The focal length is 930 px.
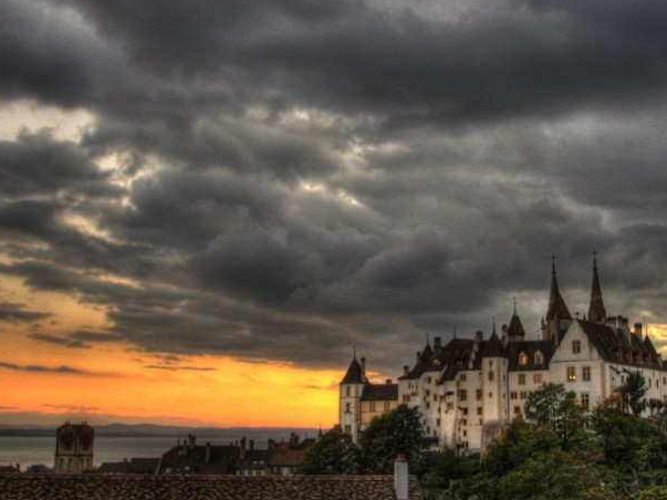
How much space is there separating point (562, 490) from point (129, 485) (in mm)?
29836

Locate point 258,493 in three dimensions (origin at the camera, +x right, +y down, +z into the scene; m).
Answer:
(-3.62, 11.76, 44.60)

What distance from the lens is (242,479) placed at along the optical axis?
1800 inches

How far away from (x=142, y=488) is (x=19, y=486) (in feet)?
18.1

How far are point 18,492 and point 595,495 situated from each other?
37313mm

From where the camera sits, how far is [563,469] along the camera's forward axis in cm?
6308

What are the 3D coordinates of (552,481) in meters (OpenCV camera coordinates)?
(14.61, 15.47, 61.35)

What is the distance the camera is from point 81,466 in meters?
73.8

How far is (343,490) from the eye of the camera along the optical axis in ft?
148

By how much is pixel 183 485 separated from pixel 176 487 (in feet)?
1.13

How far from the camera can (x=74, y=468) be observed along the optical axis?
72.9 meters

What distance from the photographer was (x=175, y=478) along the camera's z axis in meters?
44.9

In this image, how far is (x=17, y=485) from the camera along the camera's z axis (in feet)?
140

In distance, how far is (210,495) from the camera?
4415 cm

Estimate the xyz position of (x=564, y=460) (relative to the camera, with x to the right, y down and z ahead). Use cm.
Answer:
(1696, 1546, 6742)

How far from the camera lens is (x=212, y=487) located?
4471 cm
